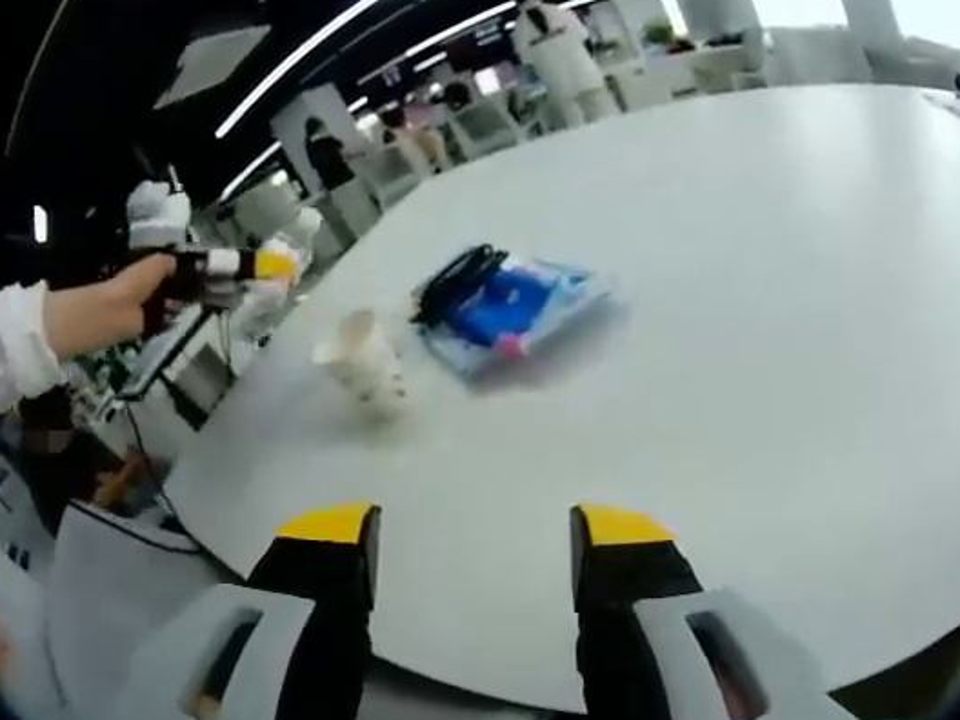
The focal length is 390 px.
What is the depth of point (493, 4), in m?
4.068
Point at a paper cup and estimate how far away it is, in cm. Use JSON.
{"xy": [360, 357], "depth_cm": 28.8}
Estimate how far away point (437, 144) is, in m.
2.956
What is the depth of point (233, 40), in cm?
202.6
